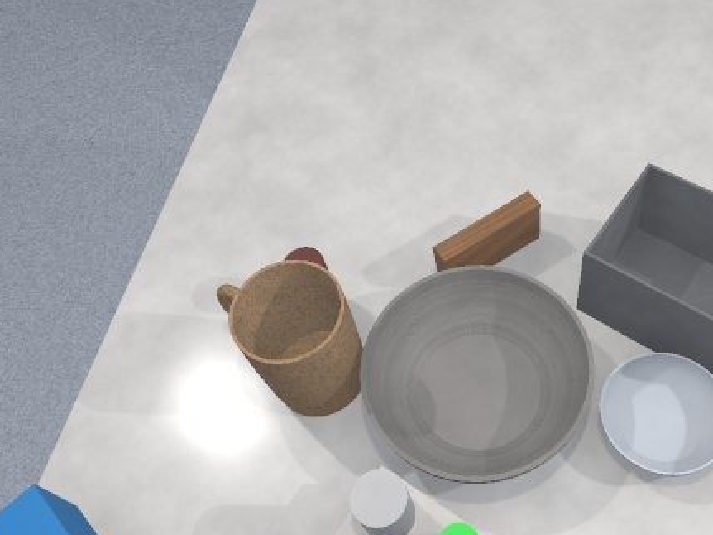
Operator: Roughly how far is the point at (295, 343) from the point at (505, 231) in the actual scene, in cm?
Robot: 19.9 centimeters.
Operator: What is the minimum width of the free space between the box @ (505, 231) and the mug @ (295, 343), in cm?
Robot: 8.6 centimeters.
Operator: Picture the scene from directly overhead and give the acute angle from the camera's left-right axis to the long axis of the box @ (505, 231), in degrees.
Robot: 29°.
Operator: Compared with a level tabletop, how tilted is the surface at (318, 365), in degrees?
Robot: 90°.
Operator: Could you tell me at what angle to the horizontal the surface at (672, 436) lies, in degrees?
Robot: 0°.
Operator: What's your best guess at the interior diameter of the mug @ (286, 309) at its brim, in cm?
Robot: 7.8 centimeters.
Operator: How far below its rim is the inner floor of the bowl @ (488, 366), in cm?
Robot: 4.7 centimeters.
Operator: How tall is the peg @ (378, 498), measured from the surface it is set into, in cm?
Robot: 4.2 centimeters.
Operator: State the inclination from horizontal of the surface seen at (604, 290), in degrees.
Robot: 90°.
